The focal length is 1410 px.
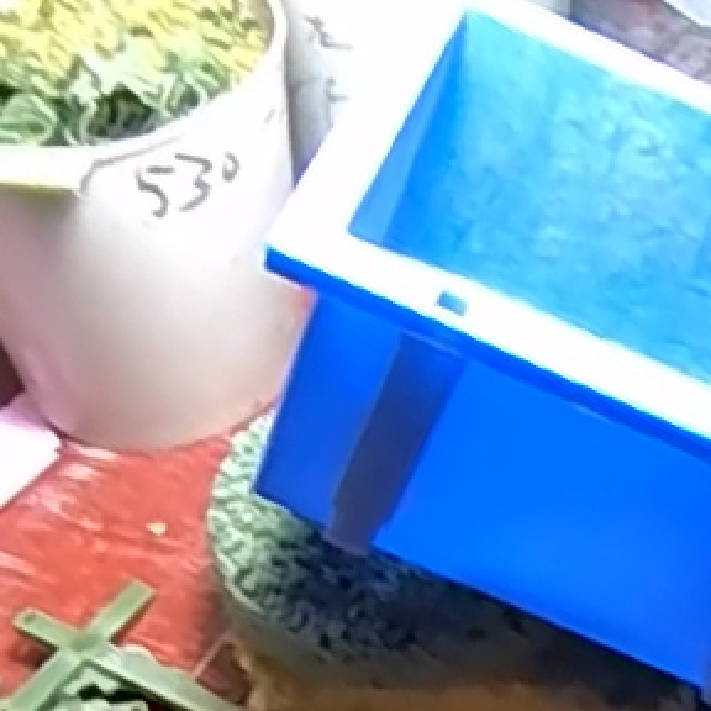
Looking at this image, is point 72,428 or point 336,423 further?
point 72,428

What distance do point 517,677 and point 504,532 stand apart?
5.7cm

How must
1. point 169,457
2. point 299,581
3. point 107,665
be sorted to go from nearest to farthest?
point 299,581 → point 107,665 → point 169,457

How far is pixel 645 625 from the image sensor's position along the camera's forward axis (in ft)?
0.992

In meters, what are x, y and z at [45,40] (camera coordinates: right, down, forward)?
(-0.086, -0.087, 0.404)

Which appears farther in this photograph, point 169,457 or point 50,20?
point 169,457

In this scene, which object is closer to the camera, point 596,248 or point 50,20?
point 596,248

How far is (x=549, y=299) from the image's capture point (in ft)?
1.245

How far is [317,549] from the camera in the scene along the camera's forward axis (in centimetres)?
34.4

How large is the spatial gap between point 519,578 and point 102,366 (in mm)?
193

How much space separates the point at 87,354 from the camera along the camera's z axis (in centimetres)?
45.1

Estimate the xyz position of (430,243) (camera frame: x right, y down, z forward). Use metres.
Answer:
(0.020, -0.030, 0.381)

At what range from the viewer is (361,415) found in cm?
27.3

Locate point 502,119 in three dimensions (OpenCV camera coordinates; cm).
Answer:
(3.6, -5.8, 35.1)

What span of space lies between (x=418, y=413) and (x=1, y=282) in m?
0.212

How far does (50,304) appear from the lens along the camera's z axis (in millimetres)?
438

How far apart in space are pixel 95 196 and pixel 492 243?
10.6cm

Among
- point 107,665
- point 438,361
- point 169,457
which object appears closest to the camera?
point 438,361

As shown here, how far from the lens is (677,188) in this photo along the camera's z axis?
0.347 meters

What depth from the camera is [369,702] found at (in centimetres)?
35.5

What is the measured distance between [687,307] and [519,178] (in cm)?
5.6

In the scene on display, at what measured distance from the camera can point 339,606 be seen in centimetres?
33.4

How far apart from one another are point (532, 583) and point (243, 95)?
175 millimetres
